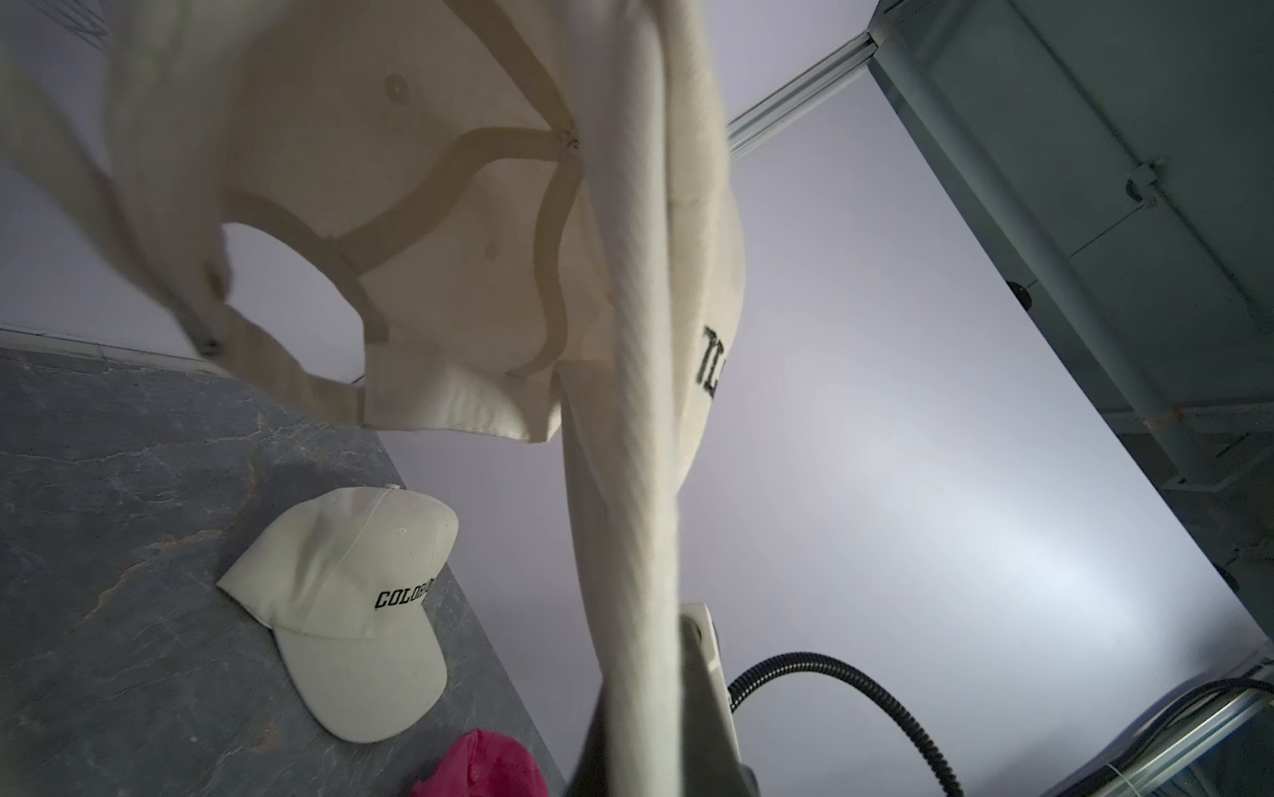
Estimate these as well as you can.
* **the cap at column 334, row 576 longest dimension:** 23.1 centimetres
